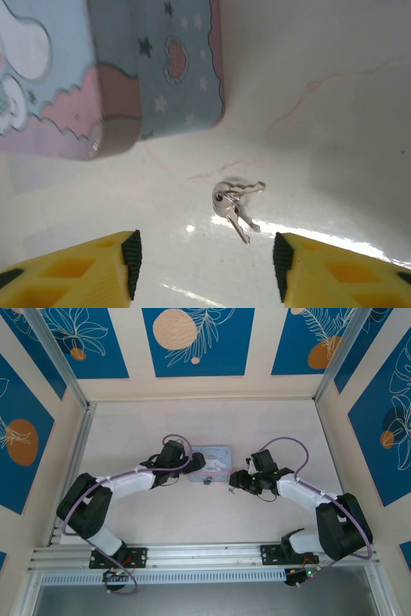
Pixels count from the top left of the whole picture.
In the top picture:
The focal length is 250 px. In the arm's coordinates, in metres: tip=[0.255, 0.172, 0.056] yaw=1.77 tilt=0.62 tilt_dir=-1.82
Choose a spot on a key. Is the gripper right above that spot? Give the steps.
Key: at (232, 204)
Going straight down, the gripper lands at: (254, 203)
Error right in the picture: about -0.012 m
Error up in the picture: about -0.003 m
Picture right, in the arm's axes = (cos(yaw), sin(yaw)) = (cos(1.77), sin(1.77)) = (-0.198, 0.980)
Picture up, in the arm's axes = (-sin(yaw), cos(yaw)) = (-0.980, -0.198)
Move = error right * picture right + error up * picture up = -0.012 * (-0.198, 0.980) + (-0.003) * (-0.980, -0.198) = (0.005, -0.011) m
Target = tip + move = (0.255, 0.172) + (0.005, -0.011) = (0.260, 0.161) m
Length of the move = sqrt(0.005^2 + (-0.011)^2) = 0.012 m
Lined up (within 0.02 m)? 0.012 < 0.02, so yes
